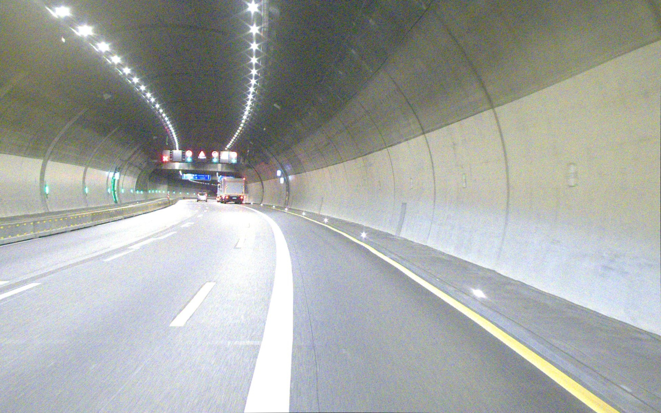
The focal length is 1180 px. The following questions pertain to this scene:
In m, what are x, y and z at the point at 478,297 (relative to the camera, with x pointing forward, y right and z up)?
(16.79, 2.13, -1.35)

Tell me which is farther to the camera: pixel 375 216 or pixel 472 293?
pixel 375 216

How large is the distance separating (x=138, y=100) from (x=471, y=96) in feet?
176

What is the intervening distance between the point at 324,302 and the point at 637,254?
4508mm

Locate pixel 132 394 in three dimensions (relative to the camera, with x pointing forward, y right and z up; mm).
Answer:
(8689, -1447, -1406)

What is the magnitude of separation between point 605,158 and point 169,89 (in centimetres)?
6296

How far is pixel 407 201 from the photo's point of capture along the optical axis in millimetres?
40879

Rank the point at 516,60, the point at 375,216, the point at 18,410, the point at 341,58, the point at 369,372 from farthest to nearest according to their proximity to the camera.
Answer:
1. the point at 375,216
2. the point at 341,58
3. the point at 516,60
4. the point at 369,372
5. the point at 18,410

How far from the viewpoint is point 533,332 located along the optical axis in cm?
1256

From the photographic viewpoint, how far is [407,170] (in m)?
40.2

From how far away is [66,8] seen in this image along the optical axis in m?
40.0

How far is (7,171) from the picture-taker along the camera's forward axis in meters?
54.6

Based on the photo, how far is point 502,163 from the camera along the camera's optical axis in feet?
75.0

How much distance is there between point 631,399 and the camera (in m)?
8.64

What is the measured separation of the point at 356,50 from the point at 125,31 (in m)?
16.9

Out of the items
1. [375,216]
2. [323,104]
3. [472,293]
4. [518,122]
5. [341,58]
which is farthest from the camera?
[323,104]

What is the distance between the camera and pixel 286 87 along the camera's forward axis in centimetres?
6124

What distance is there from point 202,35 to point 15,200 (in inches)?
510

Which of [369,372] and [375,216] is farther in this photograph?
[375,216]

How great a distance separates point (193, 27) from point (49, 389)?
40.8m

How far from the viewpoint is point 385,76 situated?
34.0 m

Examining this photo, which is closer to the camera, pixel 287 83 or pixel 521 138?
pixel 521 138

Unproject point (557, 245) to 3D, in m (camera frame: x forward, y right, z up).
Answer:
(17.94, 3.49, -0.66)
